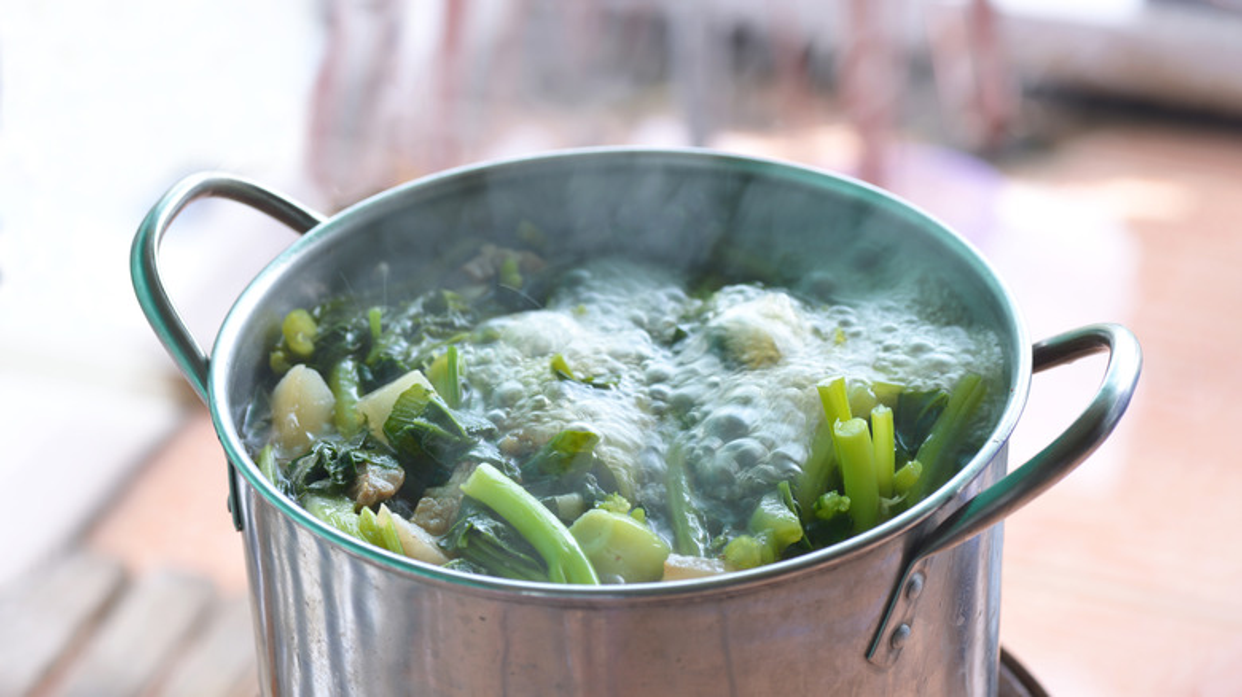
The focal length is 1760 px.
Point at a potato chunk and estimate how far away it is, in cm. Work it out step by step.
Location: (301, 408)
Opposite edges: (293, 449), (308, 368)
Size in the image = √((308 - 293)² + (449 - 368)²) = 82 px
Actual size ≈ 2.8 cm
Distance from the camera = focal length × actual size / size in the image = 1760 × 2.8 / 82 = 60.1 cm
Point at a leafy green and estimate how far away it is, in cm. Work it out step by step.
Location: (532, 524)
Opposite edges: (475, 470), (594, 584)
Size in the image = √((594 - 475)² + (584 - 470)²) = 165 px
Actual size ≈ 5.0 cm
Distance from the camera = focal length × actual size / size in the image = 1760 × 5.0 / 165 = 53.3 cm
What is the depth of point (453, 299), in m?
0.67
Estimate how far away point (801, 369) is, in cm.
60.9
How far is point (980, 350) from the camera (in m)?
0.61
